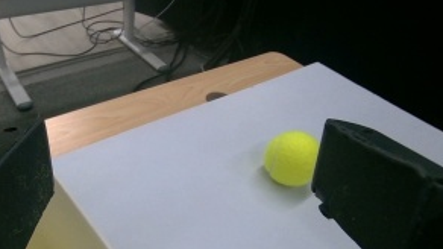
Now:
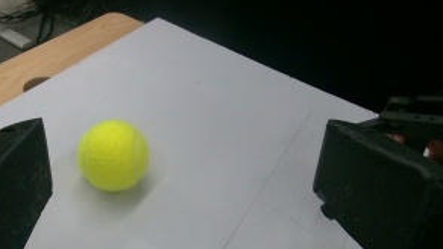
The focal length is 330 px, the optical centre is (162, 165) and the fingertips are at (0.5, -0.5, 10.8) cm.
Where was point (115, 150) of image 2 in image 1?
[303, 152]
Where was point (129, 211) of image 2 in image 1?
[298, 203]
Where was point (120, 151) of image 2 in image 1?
[307, 153]
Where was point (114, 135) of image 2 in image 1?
[304, 141]
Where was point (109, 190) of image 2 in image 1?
[285, 184]
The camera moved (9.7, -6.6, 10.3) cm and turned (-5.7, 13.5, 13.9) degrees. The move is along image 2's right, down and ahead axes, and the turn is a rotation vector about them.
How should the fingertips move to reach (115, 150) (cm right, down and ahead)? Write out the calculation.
Match in image 1: (303, 152)
Lens distortion: small
Without the rotation = (303, 152) rotated by (5.7, -13.5, -13.9) degrees = (209, 98)
Parallax in x = 209 - 115 = 94 px
Pixels from centre = 209 - 162 = 47 px
Depth = (focal length * move right - pixels from centre * move ahead) / parallax = (330 * 9.7 - 47 * 10.3) / 94 = (3201 - 484.1) / 94 = 2716.9 / 94 = 28.9 cm
Right of the camera = (x - centre x) * depth / focal length = (115 - 162) * 28.9 / 330 = -4.1 cm
Down from the camera = (y - centre y) * depth / focal length = (150 - 165) * 28.9 / 330 = -1.3 cm
From the fingertips = (right, down, depth) - fingertips = (-4.1, -1.3, 28.9) - (0.5, -0.5, 10.8) = (-4.6, -0.8, 18.1) cm
Would the fingertips close on that exact spot? no
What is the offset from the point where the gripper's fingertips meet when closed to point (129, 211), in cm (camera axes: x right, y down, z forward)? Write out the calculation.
Match in image 1: (298, 203)
Lens distortion: small
Without the rotation = (298, 203) rotated by (5.7, -13.5, -13.9) degrees = (215, 146)
Parallax in x = 215 - 129 = 86 px
Pixels from centre = 215 - 162 = 53 px
Depth = (focal length * move right - pixels from centre * move ahead) / parallax = (330 * 9.7 - 53 * 10.3) / 86 = (3201 - 545.9) / 86 = 2655.1 / 86 = 30.9 cm
Right of the camera = (x - centre x) * depth / focal length = (129 - 162) * 30.9 / 330 = -3.1 cm
Down from the camera = (y - centre y) * depth / focal length = (211 - 165) * 30.9 / 330 = 4.3 cm
From the fingertips = (right, down, depth) - fingertips = (-3.1, 4.3, 30.9) - (0.5, -0.5, 10.8) = (-3.6, 4.8, 20.1) cm
Would the fingertips close on that exact spot? no
